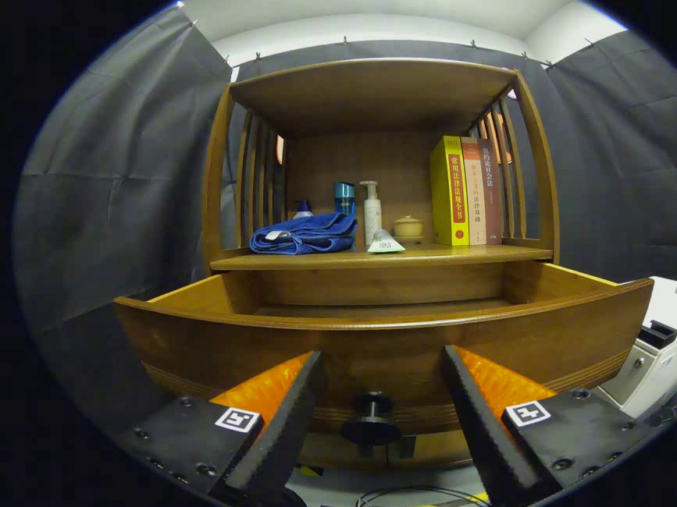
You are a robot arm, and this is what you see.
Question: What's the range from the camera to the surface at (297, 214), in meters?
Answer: Approximately 0.678 m.

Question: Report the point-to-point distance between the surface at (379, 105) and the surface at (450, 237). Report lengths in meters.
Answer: Approximately 0.382 m.

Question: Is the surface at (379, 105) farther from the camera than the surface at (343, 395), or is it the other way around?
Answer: The surface at (379, 105).

